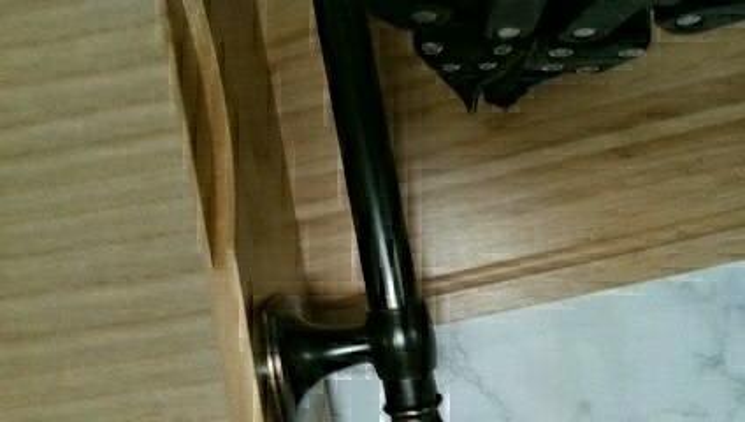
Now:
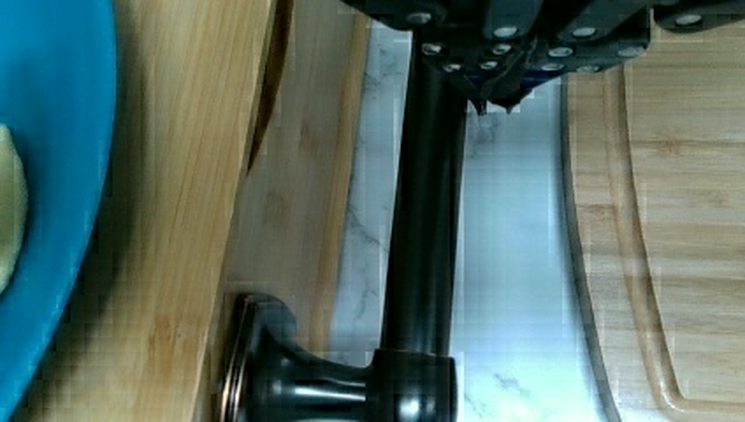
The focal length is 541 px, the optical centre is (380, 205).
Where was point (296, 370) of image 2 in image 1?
moved
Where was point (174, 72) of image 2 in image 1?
out of view
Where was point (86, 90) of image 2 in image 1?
out of view
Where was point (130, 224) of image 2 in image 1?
out of view
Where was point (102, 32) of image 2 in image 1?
out of view
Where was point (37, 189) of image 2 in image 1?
out of view
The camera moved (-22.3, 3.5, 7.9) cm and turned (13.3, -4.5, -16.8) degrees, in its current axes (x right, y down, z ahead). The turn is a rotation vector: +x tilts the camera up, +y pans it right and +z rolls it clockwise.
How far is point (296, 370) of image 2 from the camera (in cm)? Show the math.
In image 1: it moved, so can't triangulate
Depth by eye: about 13.1 cm
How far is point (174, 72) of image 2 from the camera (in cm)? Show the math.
In image 1: out of view, so can't triangulate
Depth by eye: about 14.6 cm
